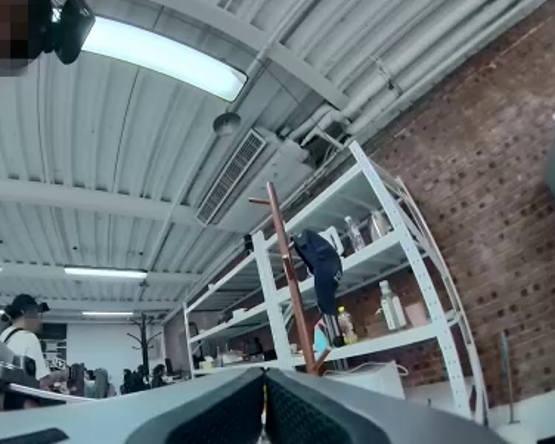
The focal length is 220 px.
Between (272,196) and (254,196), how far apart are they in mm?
1447

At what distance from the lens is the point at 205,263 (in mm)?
4081

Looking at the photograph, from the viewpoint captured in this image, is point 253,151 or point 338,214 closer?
point 338,214

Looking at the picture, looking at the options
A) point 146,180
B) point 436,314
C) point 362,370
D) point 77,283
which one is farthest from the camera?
point 77,283

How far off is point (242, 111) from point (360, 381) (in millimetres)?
2092

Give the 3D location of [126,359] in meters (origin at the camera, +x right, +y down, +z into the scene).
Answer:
(-3.812, 3.334, 4.186)

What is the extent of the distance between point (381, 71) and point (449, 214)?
3.521 feet

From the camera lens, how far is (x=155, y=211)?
235.7cm

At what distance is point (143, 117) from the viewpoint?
1.60 m

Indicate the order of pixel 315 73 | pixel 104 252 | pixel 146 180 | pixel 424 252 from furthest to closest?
pixel 104 252
pixel 146 180
pixel 315 73
pixel 424 252

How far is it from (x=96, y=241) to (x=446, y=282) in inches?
155.76

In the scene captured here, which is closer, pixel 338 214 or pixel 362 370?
pixel 362 370

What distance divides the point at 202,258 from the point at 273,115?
9.369 ft

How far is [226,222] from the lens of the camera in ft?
8.38

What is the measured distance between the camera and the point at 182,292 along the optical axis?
4.76 meters

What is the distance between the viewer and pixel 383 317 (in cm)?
107.3

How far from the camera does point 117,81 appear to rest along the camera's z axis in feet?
4.26

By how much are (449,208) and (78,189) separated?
325.2 cm

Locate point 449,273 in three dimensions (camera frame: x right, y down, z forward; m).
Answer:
(1.107, 0.289, 1.219)

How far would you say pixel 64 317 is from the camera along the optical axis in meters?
3.62

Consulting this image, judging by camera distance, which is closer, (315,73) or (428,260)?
(428,260)

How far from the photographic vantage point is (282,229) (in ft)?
2.62

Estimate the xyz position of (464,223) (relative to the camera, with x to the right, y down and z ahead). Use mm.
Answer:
(1190, -33, 1219)
